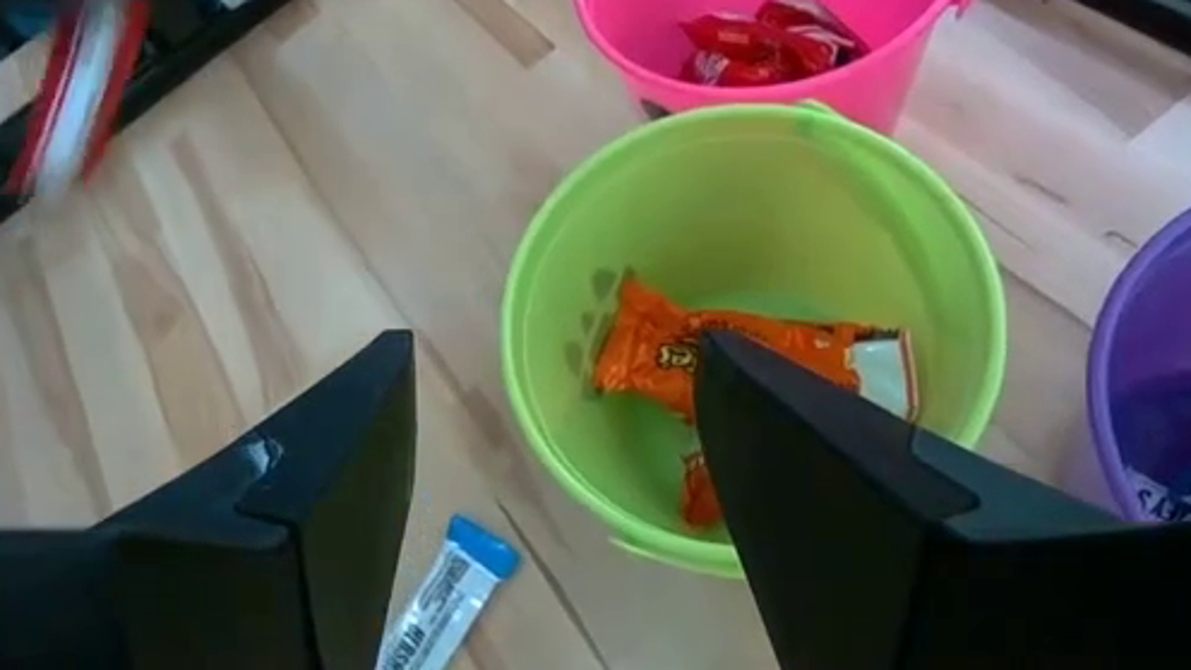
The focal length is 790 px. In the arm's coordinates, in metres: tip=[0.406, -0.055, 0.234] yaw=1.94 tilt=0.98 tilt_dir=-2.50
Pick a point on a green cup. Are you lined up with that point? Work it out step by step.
Green cup: at (776, 214)
Going straight down, the gripper lands at: (715, 545)
Error right in the picture ≈ 0.034 m
Error up in the picture ≈ 0.127 m
Picture right, in the arm's axes = (cos(yaw), sin(yaw)) = (cos(1.94), sin(1.94)) = (-0.361, 0.933)
Picture up, in the arm's axes = (-sin(yaw), cos(yaw)) = (-0.933, -0.361)
Move = error right × picture right + error up × picture up = 0.034 × (-0.361, 0.933) + 0.127 × (-0.933, -0.361) = (-0.131, -0.014) m
New position = tip + move = (0.406, -0.055) + (-0.131, -0.014) = (0.275, -0.069) m
Distance to move = √((-0.131)² + (-0.014)²) = 0.132 m
Lined up (within 0.02 m)? 0.132 ≥ 0.02, so no
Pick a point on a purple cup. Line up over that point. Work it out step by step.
Purple cup: at (1182, 347)
Going straight down, the gripper lands at: (715, 545)
Error right in the picture ≈ 0.153 m
Error up in the picture ≈ 0.068 m
Picture right, in the arm's axes = (cos(yaw), sin(yaw)) = (cos(1.94), sin(1.94)) = (-0.361, 0.933)
Picture up, in the arm's axes = (-sin(yaw), cos(yaw)) = (-0.933, -0.361)
Move = error right × picture right + error up × picture up = 0.153 × (-0.361, 0.933) + 0.068 × (-0.933, -0.361) = (-0.119, 0.118) m
New position = tip + move = (0.406, -0.055) + (-0.119, 0.118) = (0.287, 0.063) m
Distance to move = √((-0.119)² + 0.118²) = 0.168 m
Already lined up (within 0.02 m)? 0.168 ≥ 0.02, so no
